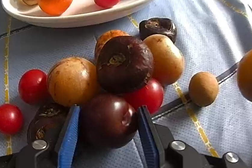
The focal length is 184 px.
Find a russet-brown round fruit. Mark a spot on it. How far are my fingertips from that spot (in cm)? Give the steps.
Where the fingertips would meet: pixel (107, 113), depth ≈ 13.1 cm
Russet-brown round fruit: pixel (72, 81), depth ≈ 12.5 cm
Forward = object depth − fingertip depth = 12.5 − 13.1 = -0.6 cm
Right of the fingertips ≈ -2.5 cm
Down from the fingertips ≈ -2.4 cm
Distance = √(forward² + right² + down²) = √((-0.6)² + (-2.5)² + (-2.4)²) = 3.5 cm
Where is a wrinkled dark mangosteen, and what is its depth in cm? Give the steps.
Location: (124, 65)
Opposite edges: (120, 35), (128, 93)
Size in the image = √((128 − 120)² + (93 − 35)²) = 59 px
Physical size ≈ 4.2 cm
Depth = focal length × physical size ÷ size in the image = 184 × 4.2 ÷ 59 = 13.1 cm
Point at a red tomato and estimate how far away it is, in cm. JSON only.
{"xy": [144, 94], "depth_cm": 12.7}
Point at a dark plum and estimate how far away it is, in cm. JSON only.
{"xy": [109, 121], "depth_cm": 9.6}
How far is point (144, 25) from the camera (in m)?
0.179
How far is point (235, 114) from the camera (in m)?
0.132
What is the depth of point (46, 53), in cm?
19.3
